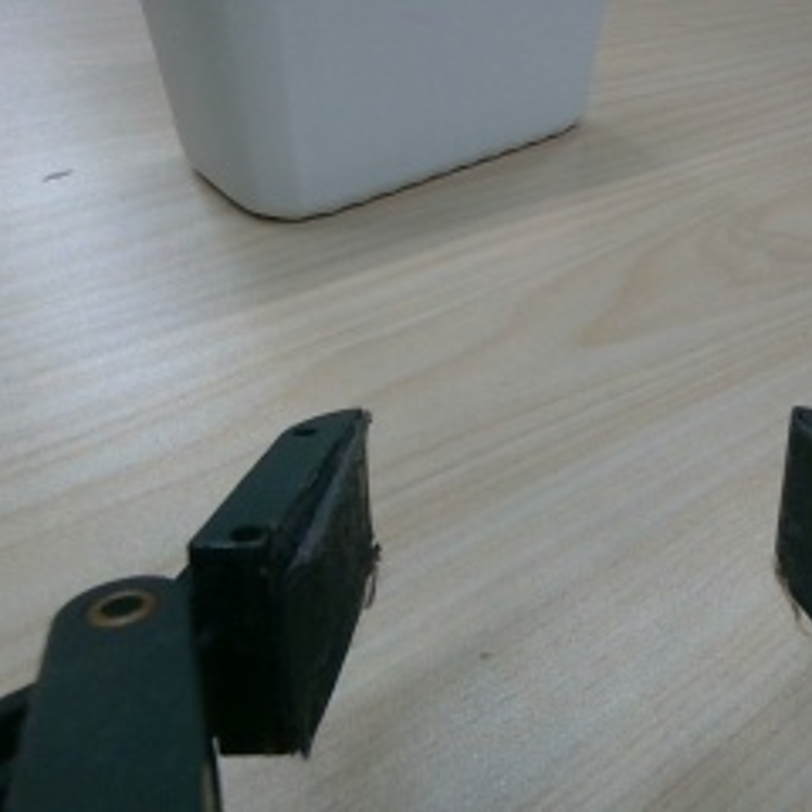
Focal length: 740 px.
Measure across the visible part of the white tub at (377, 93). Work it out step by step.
Physical size ≈ 13.9 cm
Opposite edges: (170, 109), (583, 109)
Size in pixels = 583 - 170 = 413 px
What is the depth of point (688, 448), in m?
0.168
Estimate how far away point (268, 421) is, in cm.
16.4
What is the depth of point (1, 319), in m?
0.181
